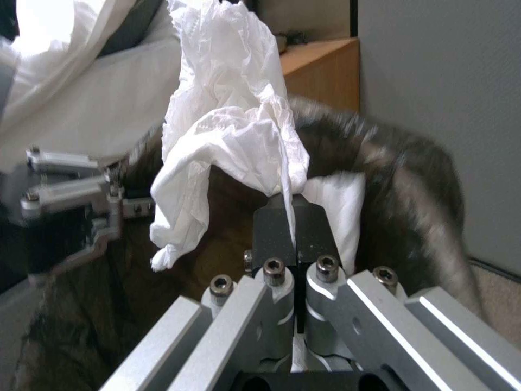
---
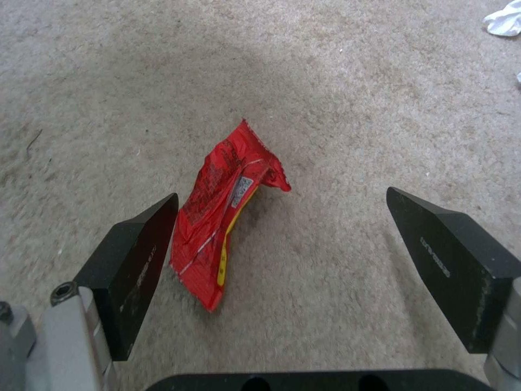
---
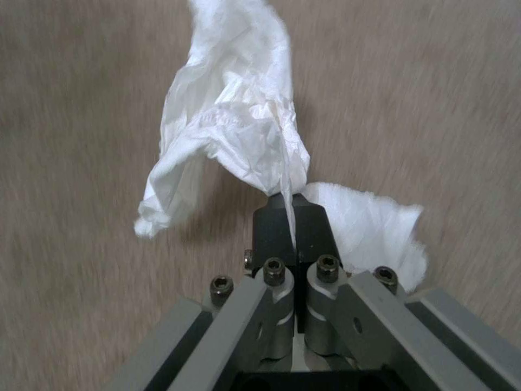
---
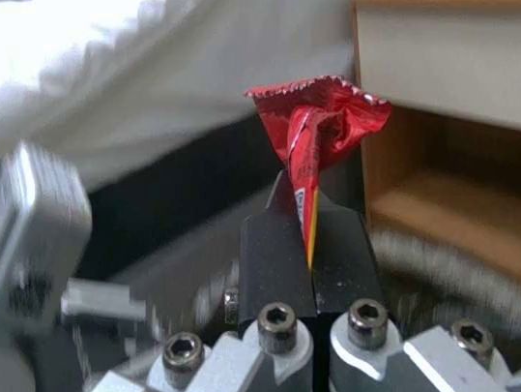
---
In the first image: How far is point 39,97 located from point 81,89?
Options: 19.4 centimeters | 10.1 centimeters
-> 10.1 centimeters
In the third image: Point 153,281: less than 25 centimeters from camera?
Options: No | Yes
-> Yes
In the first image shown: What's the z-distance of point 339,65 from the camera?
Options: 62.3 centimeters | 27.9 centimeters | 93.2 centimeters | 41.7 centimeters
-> 62.3 centimeters
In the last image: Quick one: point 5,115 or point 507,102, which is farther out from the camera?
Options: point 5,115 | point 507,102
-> point 507,102
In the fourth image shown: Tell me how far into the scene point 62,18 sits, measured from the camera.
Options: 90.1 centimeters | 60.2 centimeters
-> 60.2 centimeters
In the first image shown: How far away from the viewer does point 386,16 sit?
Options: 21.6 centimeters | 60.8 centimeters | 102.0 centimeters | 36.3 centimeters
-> 60.8 centimeters
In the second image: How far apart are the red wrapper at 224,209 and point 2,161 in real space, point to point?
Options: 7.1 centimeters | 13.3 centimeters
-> 13.3 centimeters
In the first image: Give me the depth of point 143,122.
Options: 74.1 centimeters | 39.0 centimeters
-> 74.1 centimeters
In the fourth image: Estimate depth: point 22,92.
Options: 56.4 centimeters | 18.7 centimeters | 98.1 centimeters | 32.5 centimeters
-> 56.4 centimeters
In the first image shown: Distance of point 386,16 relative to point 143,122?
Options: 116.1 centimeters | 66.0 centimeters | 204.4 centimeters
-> 66.0 centimeters
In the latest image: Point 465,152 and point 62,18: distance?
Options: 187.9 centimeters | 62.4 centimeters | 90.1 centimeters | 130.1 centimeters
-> 90.1 centimeters
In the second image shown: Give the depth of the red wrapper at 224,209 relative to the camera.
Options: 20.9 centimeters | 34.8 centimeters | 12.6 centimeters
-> 12.6 centimeters
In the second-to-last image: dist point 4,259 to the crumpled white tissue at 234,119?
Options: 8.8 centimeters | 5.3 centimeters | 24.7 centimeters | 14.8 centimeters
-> 14.8 centimeters
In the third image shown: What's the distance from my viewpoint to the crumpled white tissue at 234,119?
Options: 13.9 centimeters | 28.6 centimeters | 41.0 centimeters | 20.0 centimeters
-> 13.9 centimeters
